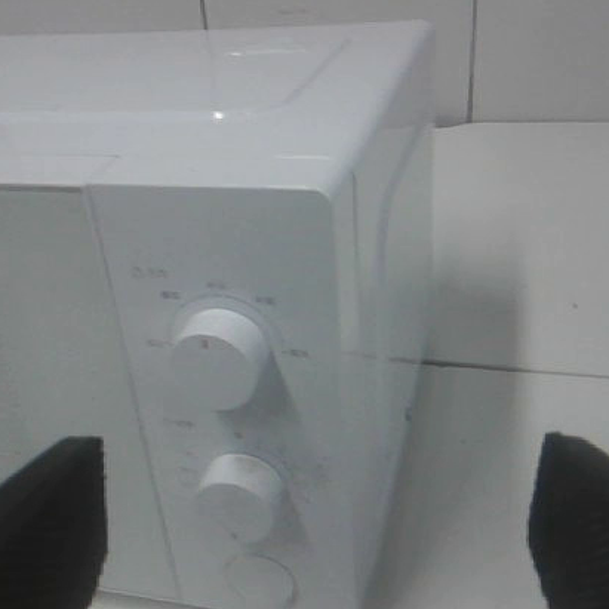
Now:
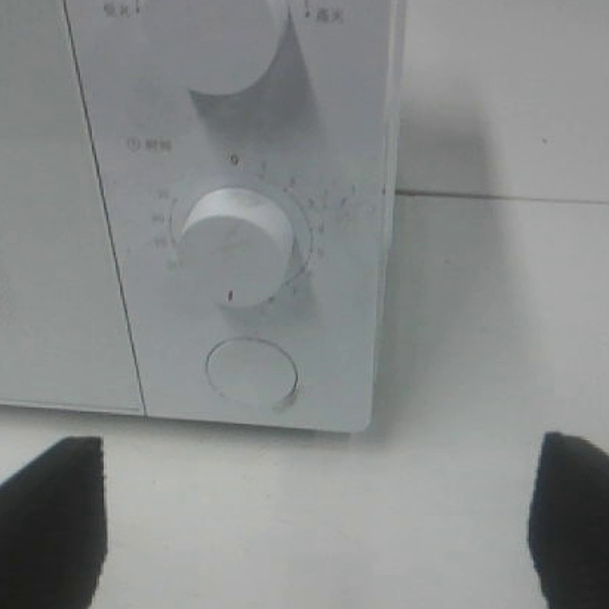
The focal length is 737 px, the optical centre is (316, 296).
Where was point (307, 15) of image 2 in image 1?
[283, 352]
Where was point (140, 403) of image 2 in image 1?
[176, 594]
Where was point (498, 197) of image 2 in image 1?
[521, 370]
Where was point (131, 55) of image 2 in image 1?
[162, 368]
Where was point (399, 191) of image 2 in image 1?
[430, 361]
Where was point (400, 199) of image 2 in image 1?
[430, 371]
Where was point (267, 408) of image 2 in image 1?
[276, 605]
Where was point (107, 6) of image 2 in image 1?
[150, 341]
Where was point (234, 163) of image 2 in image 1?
[239, 437]
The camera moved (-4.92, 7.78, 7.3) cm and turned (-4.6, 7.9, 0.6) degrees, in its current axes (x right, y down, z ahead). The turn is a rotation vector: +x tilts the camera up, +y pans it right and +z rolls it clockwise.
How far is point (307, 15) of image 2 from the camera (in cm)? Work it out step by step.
Match in image 1: (283, 352)
Lens distortion: small
Corrected for the turn = (283, 352) rotated by (4.6, -7.9, -0.6) degrees = (180, 294)
Disparity in y = 294 − 15 = 279 px
Pixels from centre = 294 − 296 = -2 px
Depth = (focal length × move down − pixels from centre × move ahead) / disparity = (737 × 7.78 − (-2) × 7.3) / 279 = (5733.86 − (-14.6)) / 279 = 5748.46 / 279 = 20.6 cm
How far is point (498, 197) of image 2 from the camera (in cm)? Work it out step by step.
Match in image 1: (521, 370)
Lens distortion: small
Corrected for the turn = (521, 370) rotated by (4.6, -7.9, -0.6) degrees = (415, 308)
Disparity in y = 308 − 197 = 111 px
Pixels from centre = 308 − 296 = 12 px
Depth = (focal length × move down − pixels from centre × move ahead) / disparity = (737 × 7.78 − 12 × 7.3) / 111 = (5733.86 − 87.6) / 111 = 5646.26 / 111 = 50.9 cm
